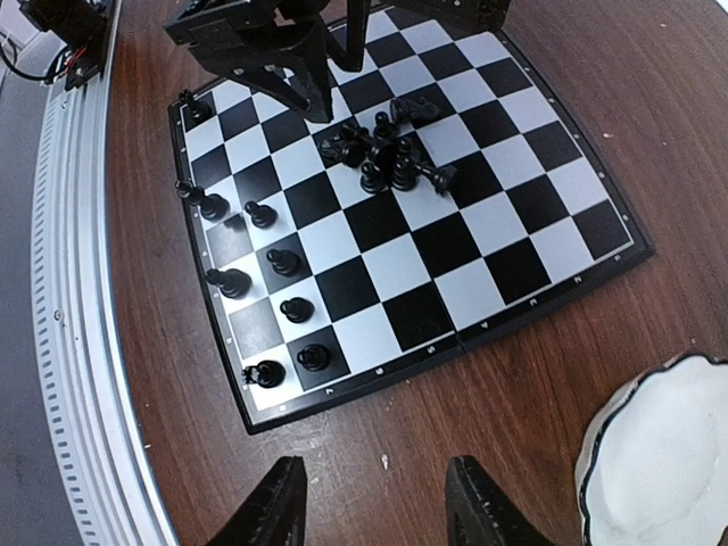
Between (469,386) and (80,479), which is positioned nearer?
(469,386)

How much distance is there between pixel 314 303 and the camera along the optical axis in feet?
0.751

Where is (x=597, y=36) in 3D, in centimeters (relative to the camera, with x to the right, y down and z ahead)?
(20.0, -20.4, 25.5)

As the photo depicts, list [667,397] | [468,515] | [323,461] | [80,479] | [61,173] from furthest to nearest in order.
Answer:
[61,173] > [80,479] > [323,461] > [667,397] > [468,515]

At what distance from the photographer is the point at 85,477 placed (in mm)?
244

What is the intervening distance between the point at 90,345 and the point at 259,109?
0.246 metres

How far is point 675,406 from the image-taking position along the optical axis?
0.167 m

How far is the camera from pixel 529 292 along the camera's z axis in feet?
0.686

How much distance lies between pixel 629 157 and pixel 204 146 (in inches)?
12.62

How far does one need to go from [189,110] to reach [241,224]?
128 mm

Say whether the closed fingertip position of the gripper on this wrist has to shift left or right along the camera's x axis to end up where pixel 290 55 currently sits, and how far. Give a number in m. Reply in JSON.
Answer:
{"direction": "left", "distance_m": 0.034}

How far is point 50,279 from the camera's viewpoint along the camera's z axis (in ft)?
0.964

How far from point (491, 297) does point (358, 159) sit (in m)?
0.117

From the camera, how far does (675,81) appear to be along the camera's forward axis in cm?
23.5

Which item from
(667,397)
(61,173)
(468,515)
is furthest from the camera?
(61,173)

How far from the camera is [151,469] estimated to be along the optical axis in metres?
0.240

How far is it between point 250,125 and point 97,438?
11.42 inches

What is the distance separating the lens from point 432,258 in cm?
22.2

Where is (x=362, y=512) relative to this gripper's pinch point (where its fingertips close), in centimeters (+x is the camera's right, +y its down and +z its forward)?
(-0.6, 9.9, 12.0)

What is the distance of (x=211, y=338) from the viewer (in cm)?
25.3

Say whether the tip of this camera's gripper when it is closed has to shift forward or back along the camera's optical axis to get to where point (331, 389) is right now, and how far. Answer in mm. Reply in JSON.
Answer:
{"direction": "forward", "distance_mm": 124}

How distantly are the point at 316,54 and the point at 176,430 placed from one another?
26.0cm

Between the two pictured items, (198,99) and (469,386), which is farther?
(198,99)

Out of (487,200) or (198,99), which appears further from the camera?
(198,99)

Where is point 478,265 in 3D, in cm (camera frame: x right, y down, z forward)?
(6.3, -0.2, 21.7)

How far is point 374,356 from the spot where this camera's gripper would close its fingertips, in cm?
12.4

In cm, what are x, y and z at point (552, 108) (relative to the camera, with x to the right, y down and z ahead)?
(12.5, -11.1, 23.0)
